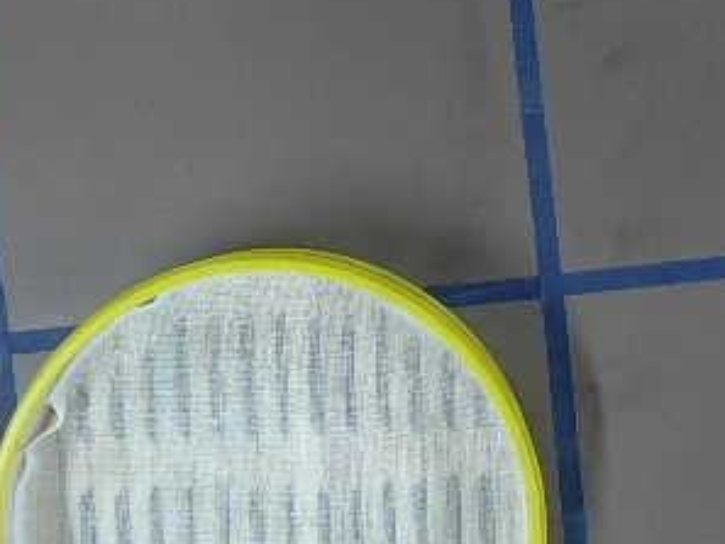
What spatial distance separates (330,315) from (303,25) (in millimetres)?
129

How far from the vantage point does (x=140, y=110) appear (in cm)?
50.3

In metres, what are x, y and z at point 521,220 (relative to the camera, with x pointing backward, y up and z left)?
(-0.489, 0.022, -0.069)

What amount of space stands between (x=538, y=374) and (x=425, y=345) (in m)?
0.059

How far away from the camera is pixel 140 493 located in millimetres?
481

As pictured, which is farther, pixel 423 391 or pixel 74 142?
pixel 74 142

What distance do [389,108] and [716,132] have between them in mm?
143

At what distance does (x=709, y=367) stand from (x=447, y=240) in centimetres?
12.8

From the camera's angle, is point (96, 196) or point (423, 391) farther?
point (96, 196)

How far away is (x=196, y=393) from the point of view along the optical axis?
478 mm

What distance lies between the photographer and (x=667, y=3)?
0.479m

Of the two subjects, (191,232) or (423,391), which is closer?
(423,391)

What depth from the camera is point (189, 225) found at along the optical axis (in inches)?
19.80

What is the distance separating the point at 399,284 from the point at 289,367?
0.057m

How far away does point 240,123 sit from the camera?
0.499 meters

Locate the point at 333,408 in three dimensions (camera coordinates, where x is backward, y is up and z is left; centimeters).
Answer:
(-47.3, -5.7, 1.2)

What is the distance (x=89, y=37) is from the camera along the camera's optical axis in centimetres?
50.4

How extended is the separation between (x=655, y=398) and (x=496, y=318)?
3.09 inches

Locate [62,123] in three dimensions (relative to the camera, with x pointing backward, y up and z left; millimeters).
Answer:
(-507, 65, 131)

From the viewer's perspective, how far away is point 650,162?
483mm

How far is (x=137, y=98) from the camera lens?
0.503m
